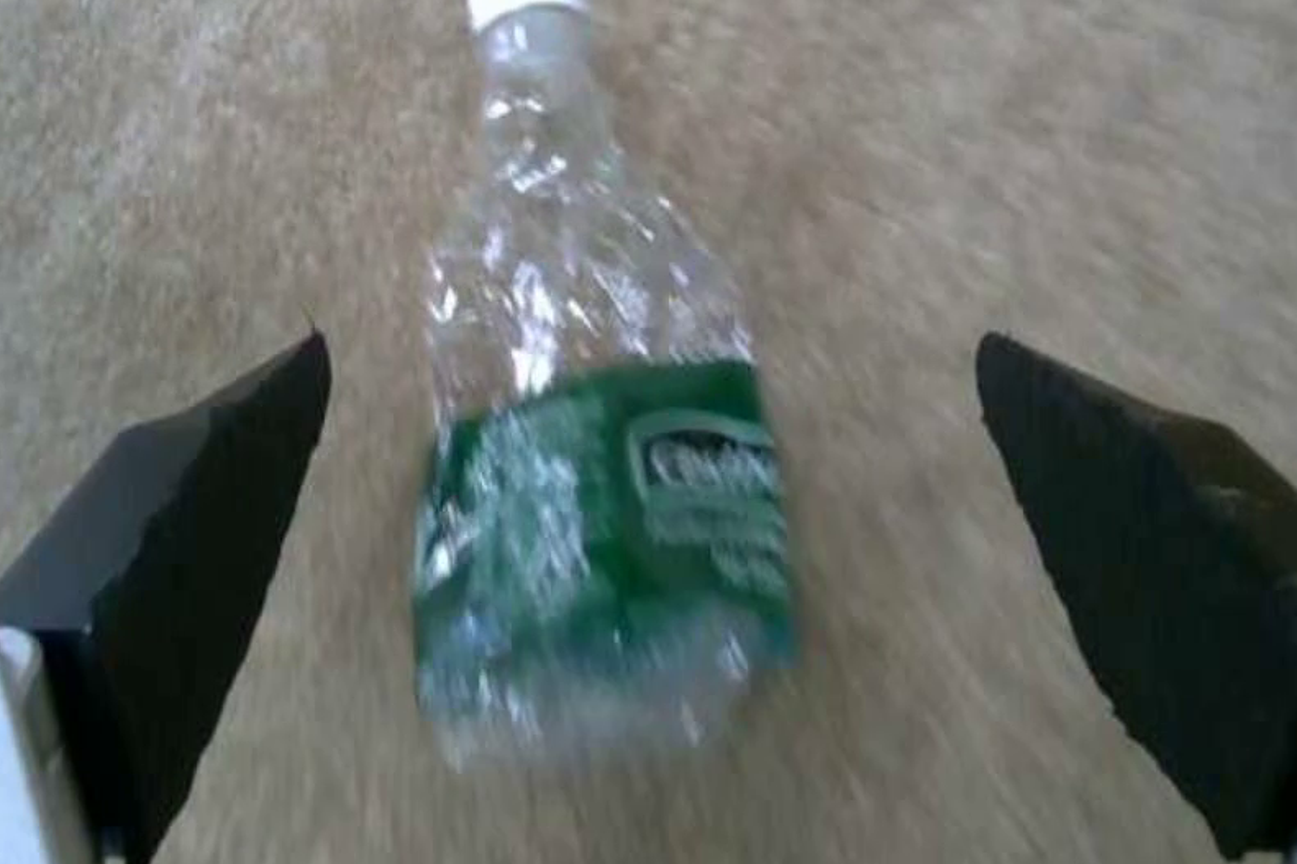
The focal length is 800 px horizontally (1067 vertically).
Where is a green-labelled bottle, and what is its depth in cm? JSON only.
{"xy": [607, 484], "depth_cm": 18.6}
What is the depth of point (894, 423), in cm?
20.8
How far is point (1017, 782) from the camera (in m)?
0.175
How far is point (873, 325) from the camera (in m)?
0.218
